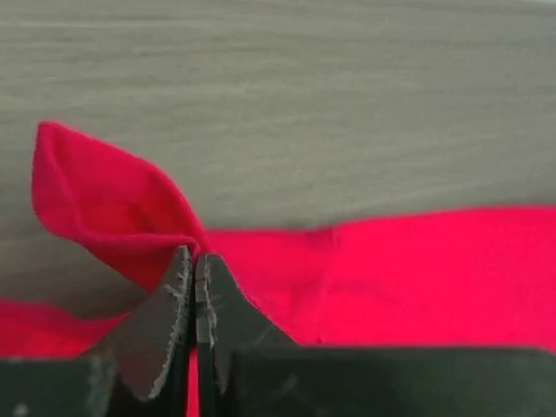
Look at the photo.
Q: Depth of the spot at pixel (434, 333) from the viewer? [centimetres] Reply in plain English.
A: The photo places the spot at pixel (434, 333) at a depth of 32.2cm.
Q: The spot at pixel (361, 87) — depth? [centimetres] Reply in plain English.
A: The range from the camera to the spot at pixel (361, 87) is 34.5cm.
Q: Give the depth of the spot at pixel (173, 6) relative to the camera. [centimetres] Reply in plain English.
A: The spot at pixel (173, 6) lies at roughly 28.6cm from the camera.
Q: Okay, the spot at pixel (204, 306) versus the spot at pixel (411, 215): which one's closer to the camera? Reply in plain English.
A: Looking at the spot at pixel (204, 306) and the spot at pixel (411, 215), the camera sits closer to the spot at pixel (204, 306).
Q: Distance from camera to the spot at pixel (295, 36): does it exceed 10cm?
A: Yes
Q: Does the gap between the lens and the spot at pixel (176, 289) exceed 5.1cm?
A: Yes
